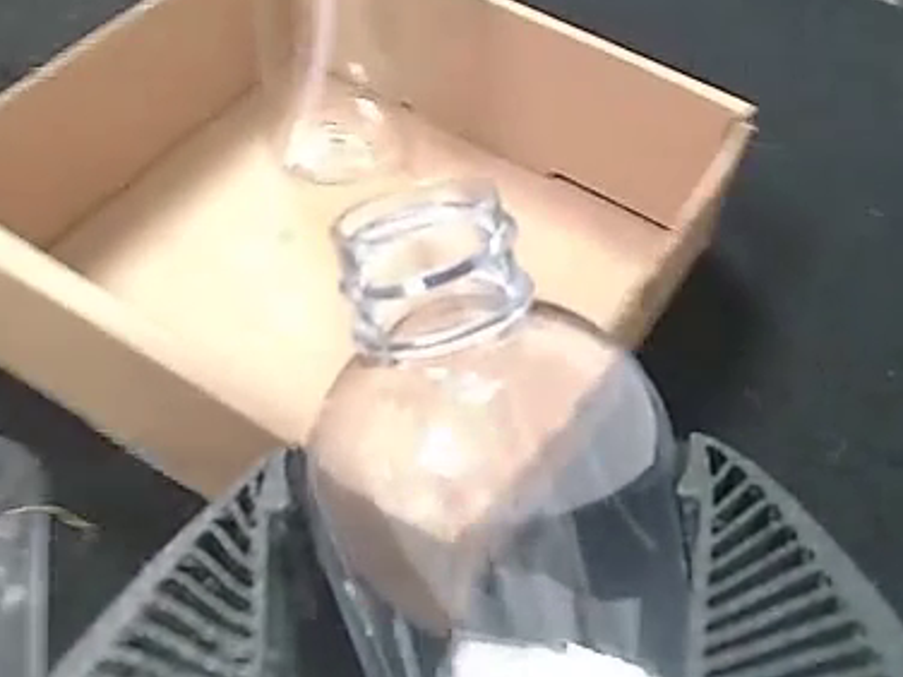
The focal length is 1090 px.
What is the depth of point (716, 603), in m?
0.102
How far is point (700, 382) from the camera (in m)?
0.293
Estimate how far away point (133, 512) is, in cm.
24.9
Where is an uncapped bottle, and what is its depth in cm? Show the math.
Pixel: (421, 277)
Opposite edges: (323, 553), (677, 524)
Span in the image = √((677 − 323)² + (553 − 524)²) = 355 px
Actual span ≈ 3.9 cm
Distance = focal length × actual span / span in the image = 1090 × 3.9 / 355 = 12.0 cm
